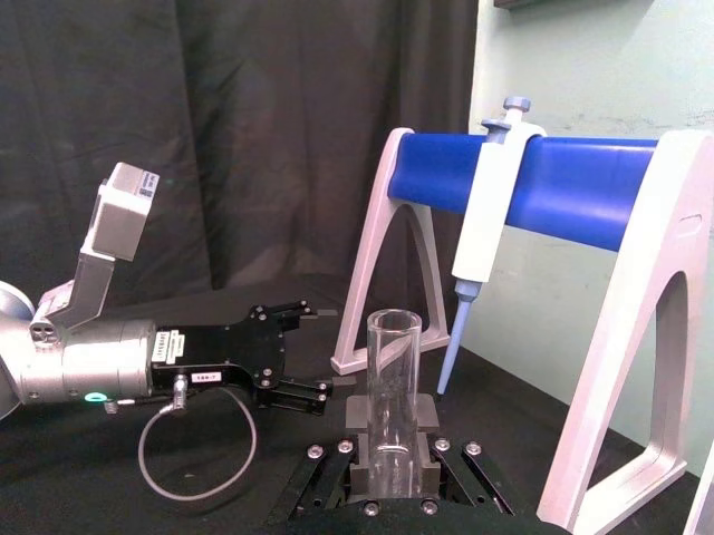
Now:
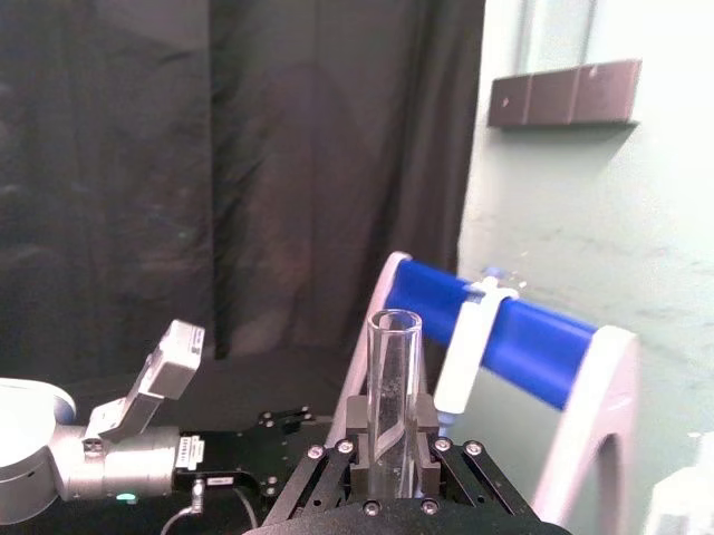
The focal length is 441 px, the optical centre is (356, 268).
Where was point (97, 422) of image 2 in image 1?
[46, 306]
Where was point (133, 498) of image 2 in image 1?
[105, 400]
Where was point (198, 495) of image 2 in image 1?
[180, 391]
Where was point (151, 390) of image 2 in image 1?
[95, 247]
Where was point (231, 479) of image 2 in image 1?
[219, 375]
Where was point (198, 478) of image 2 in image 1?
[179, 374]
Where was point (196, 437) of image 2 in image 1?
[176, 331]
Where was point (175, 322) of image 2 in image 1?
[119, 165]
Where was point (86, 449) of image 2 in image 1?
[36, 338]
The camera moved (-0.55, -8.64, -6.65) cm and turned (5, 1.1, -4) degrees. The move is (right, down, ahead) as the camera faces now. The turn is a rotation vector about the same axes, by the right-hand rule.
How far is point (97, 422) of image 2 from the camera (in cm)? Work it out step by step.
In image 1: (46, 306)
Lens distortion: small
Without the rotation = (46, 306) rotated by (-5, -1.1, 4) degrees = (27, 323)
Parallax in y = 323 - 422 = -99 px
Pixels from centre = 323 - 268 = 55 px
Depth = (focal length · move down - pixels from centre · move ahead) / parallax = (441 · (-8.64) - 55 · (-6.65)) / (-99) = (-3810.24 - (-365.75)) / (-99) = -3444.49 / (-99) = 34.8 cm
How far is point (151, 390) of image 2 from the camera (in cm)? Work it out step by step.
In image 1: (95, 247)
Lens distortion: small
Without the rotation = (95, 247) rotated by (-5, -1.1, 4) degrees = (85, 267)
Parallax in y = 267 - 390 = -123 px
Pixels from centre = 267 - 268 = -1 px
Depth = (focal length · move down - pixels from centre · move ahead) / parallax = (441 · (-8.64) - (-1) · (-6.65)) / (-123) = (-3810.24 - 6.65) / (-123) = -3816.89 / (-123) = 31.0 cm
